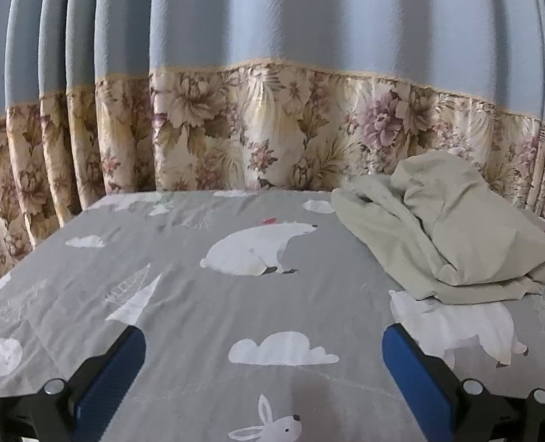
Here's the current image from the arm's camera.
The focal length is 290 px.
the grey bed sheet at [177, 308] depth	238 mm
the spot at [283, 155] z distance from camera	540 mm
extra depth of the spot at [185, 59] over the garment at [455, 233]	236 mm
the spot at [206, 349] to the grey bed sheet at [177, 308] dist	56 mm
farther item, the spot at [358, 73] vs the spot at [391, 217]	the spot at [358, 73]
